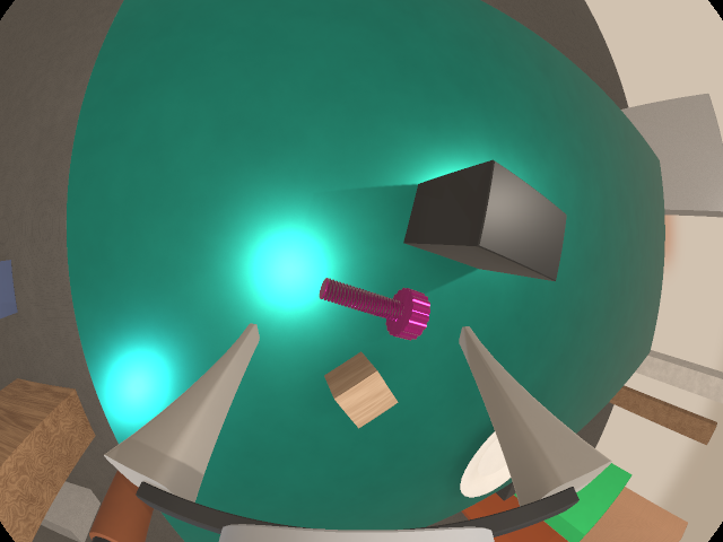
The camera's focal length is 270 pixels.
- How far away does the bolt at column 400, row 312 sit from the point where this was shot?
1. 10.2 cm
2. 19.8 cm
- 2
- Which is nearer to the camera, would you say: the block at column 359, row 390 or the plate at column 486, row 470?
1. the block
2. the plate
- 1
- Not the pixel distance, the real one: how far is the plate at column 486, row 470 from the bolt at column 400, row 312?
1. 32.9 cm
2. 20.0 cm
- 1
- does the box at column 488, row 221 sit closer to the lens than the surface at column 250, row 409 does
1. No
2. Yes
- 2
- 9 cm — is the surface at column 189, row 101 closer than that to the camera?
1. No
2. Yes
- 1
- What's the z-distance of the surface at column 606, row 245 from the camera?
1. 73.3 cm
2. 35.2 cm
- 2
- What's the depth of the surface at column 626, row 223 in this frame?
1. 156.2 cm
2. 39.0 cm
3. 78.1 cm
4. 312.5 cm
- 2
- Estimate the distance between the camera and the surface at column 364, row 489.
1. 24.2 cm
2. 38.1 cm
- 1
